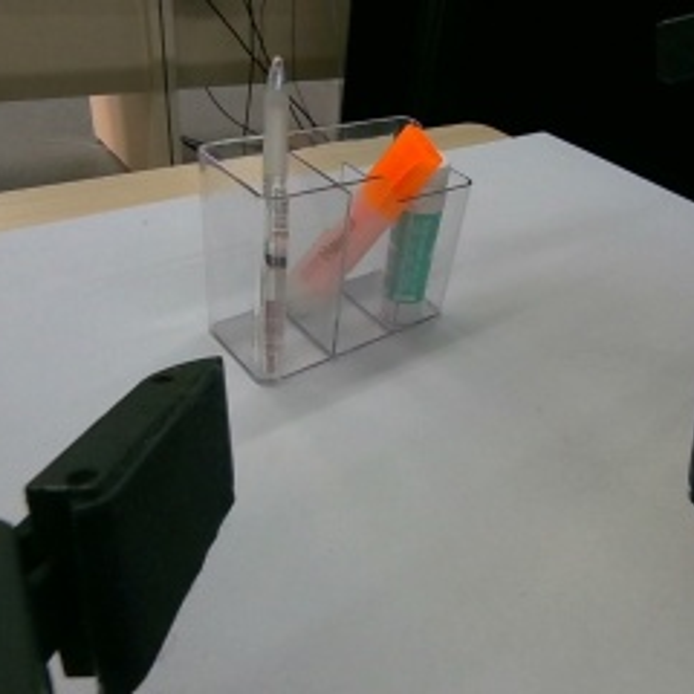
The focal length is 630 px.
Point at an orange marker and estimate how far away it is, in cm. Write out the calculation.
Pixel: (412, 160)
Edges: (302, 296), (426, 140)
Size in pixels = √((426 - 302)² + (296 - 140)²) = 199 px
Real size ≈ 9.3 cm
Distance from the camera = focal length · real size / size in pixels = 630 · 9.3 / 199 = 29.4 cm
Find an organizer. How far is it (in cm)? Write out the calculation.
Pixel: (357, 302)
Edges: (207, 267), (459, 232)
Size in pixels = √((459 - 207)² + (267 - 232)²) = 254 px
Real size ≈ 13.3 cm
Distance from the camera = focal length · real size / size in pixels = 630 · 13.3 / 254 = 33.0 cm
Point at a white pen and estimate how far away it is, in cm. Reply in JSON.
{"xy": [270, 322], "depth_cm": 29.1}
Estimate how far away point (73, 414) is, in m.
0.28
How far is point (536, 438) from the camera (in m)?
0.31
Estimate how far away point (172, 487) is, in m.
0.07
